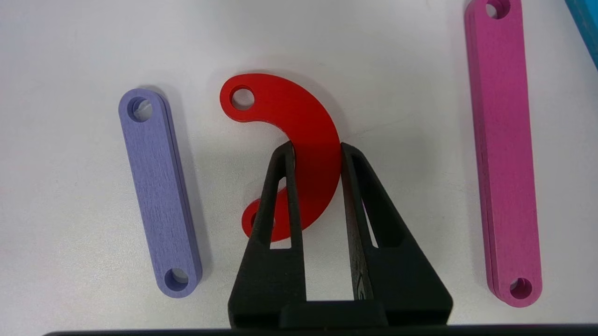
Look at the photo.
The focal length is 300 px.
Input: How far back from the lens is the pink strip at (504,154)? Report lengths in centimeters.
Output: 11.9 centimeters.
Input: If you measured straight from the pink strip at (504,154) to the red C-shaped curve at (299,116) with a ruler, what would you get? Report lengths in centimeters.
Output: 8.3 centimeters.
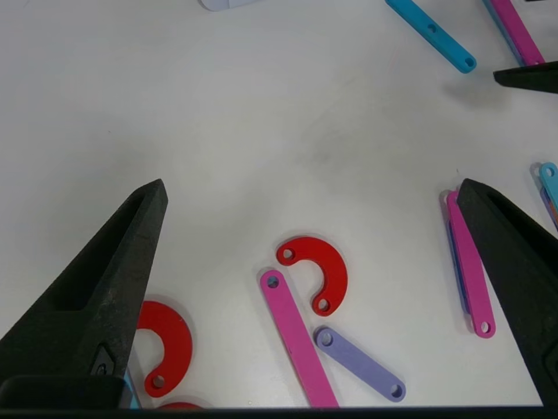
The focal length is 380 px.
Input: How far back from the lens is the spot at (546,128)? Report lengths in centimeters.
Output: 38.3 centimeters.
Input: If you measured straight from the spot at (546,128) to the red curve at (336,273) with a ruler, what would you get? Report lengths in centimeters.
Output: 27.8 centimeters.
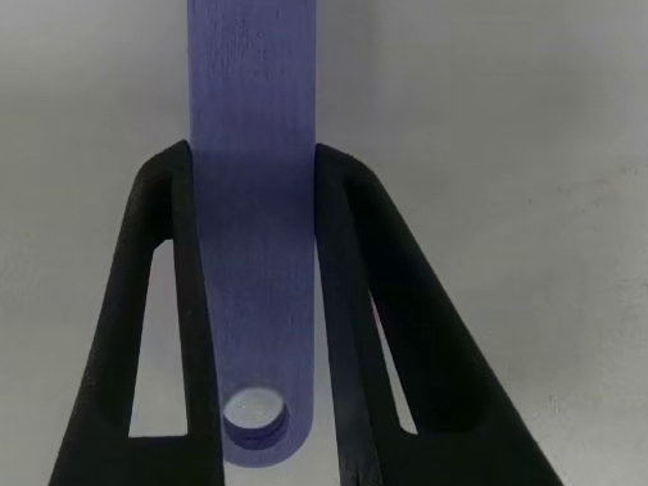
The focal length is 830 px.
Input: How far back from the lens is the purple strip at (250,49)? Report lengths in centimeters.
Output: 11.3 centimeters.
Input: If you measured straight from the purple strip at (250,49) to the spot at (71,353) with a ruler, what would you get? Report lengths in centimeters.
Output: 6.2 centimeters.
